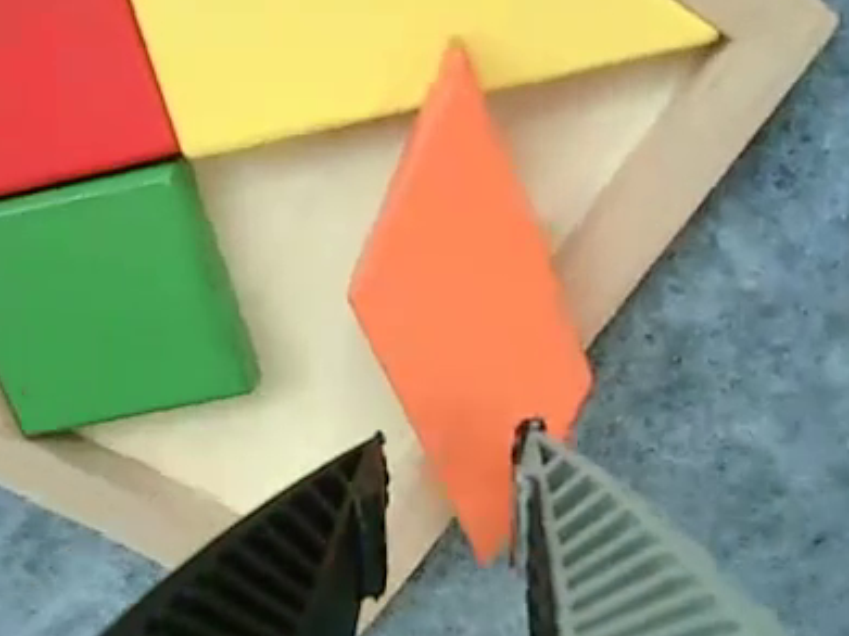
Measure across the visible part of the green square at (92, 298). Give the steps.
Real size: about 3.5 cm
Edge pixels: (66, 187), (120, 415)
Size in the image = sqrt((120 - 66)^2 + (415 - 187)^2) = 234 px
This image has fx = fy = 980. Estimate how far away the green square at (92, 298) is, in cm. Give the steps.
Distance = focal length * real size / size in the image = 980 * 3.5 / 234 = 14.7 cm
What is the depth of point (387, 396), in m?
0.153
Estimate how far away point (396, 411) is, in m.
0.154
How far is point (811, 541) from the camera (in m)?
0.164
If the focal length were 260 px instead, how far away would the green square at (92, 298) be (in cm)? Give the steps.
Distance = focal length * real size / size in the image = 260 * 3.5 / 234 = 3.9 cm
